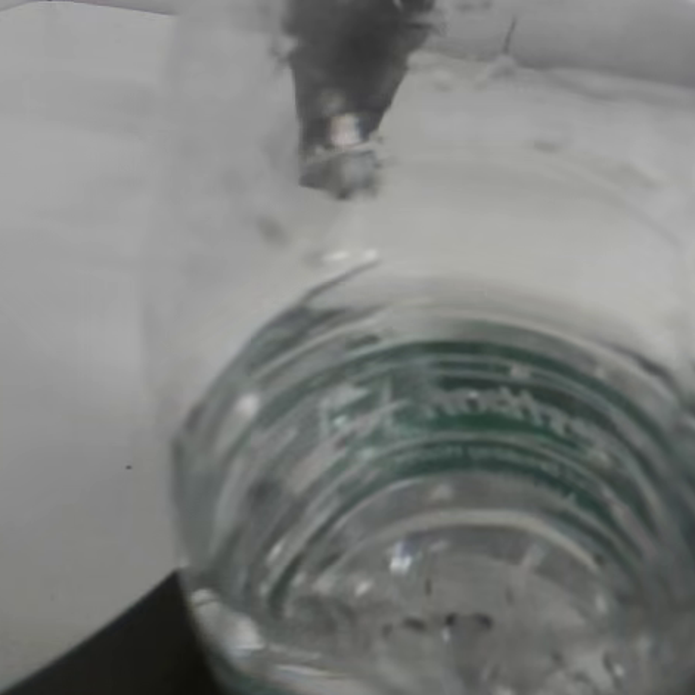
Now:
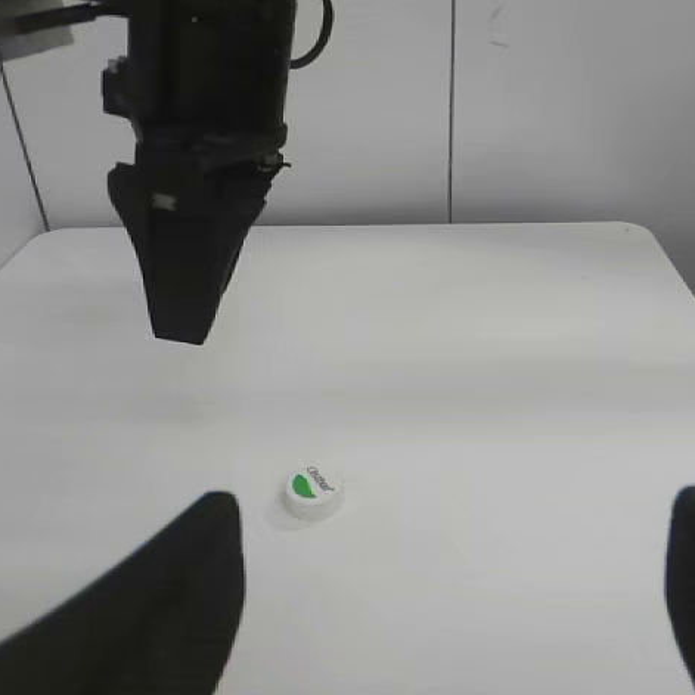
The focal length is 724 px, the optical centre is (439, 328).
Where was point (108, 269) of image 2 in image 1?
[105, 31]
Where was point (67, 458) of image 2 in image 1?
[19, 143]
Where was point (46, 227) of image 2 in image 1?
out of view
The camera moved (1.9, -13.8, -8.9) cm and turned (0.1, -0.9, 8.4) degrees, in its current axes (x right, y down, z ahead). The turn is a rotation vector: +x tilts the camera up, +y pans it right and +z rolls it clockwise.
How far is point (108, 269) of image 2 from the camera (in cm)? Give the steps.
In image 1: (105, 31)
Lens distortion: small
With the camera's turn undone = (105, 31) rotated by (-0.1, 0.9, -8.4) degrees = (80, 85)
Disparity in y = 85 - 269 = -184 px
Pixels from centre = 85 - 328 = -243 px
Depth = (focal length · move down - pixels from centre · move ahead) / disparity = (724 · (-13.8) - (-243) · (-8.9)) / (-184) = (-9991.2 - 2162.7) / (-184) = -12153.9 / (-184) = 66.1 cm
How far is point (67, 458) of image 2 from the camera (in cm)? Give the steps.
In image 1: (19, 143)
Lens distortion: small
With the camera's turn undone = (19, 143) rotated by (-0.1, 0.9, -8.4) degrees = (12, 208)
Disparity in y = 208 - 458 = -250 px
Pixels from centre = 208 - 328 = -120 px
Depth = (focal length · move down - pixels from centre · move ahead) / disparity = (724 · (-13.8) - (-120) · (-8.9)) / (-250) = (-9991.2 - 1068) / (-250) = -11059.2 / (-250) = 44.2 cm
